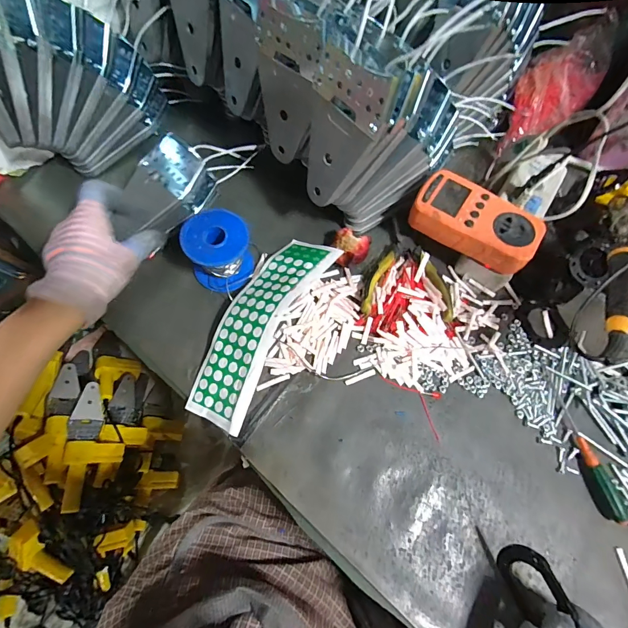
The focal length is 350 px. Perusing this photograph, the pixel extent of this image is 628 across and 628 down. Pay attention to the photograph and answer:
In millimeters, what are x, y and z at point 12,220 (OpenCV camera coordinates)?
(-381, -118, 456)

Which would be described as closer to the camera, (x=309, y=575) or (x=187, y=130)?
(x=309, y=575)

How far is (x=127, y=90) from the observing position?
39.9cm

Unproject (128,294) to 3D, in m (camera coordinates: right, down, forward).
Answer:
(-0.202, -0.021, 0.391)

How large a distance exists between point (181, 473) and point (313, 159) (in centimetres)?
97.5

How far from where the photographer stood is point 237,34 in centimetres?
33.5

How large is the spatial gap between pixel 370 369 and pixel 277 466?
0.13 m

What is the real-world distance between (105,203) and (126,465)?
847mm

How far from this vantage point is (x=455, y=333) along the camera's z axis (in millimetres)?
369

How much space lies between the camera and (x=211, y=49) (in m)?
0.37

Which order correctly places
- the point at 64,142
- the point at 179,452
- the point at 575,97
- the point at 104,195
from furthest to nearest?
the point at 179,452
the point at 575,97
the point at 64,142
the point at 104,195

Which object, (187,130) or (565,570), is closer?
(565,570)

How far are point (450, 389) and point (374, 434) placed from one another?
0.09 m

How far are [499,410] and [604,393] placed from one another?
11.4 centimetres

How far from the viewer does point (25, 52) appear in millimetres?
317

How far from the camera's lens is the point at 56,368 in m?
0.87

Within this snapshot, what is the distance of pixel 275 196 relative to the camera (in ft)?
1.46

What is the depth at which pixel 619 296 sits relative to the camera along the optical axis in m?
0.29

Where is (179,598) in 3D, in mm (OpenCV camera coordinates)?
(-128, 273, 335)

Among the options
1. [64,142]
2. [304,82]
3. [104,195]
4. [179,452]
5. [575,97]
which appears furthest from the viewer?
[179,452]

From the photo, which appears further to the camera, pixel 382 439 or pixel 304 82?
pixel 382 439

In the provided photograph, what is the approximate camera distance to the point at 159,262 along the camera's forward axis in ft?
1.31

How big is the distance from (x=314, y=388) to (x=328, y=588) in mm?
245
